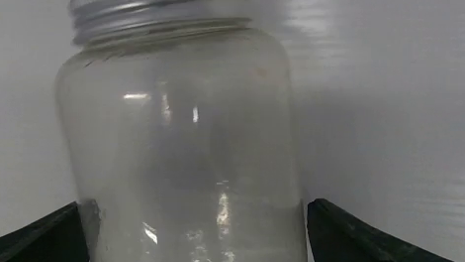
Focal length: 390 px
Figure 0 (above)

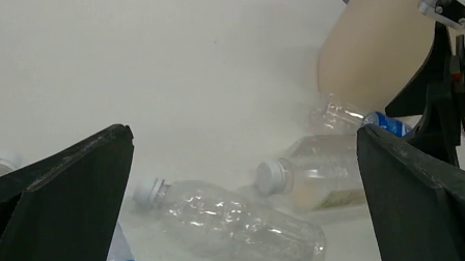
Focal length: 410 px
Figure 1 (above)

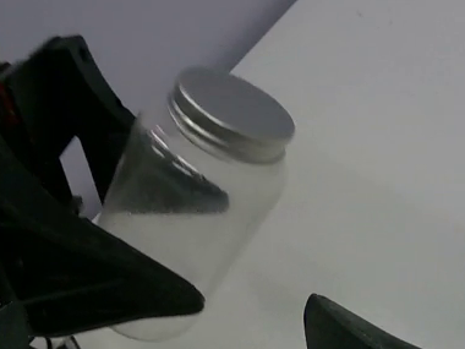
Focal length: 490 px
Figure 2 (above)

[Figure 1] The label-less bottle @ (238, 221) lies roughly 35.8 cm from the fingertips.
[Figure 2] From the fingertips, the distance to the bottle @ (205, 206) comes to 5.5 cm.
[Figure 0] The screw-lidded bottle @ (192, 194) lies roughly 2.3 cm from the fingertips.
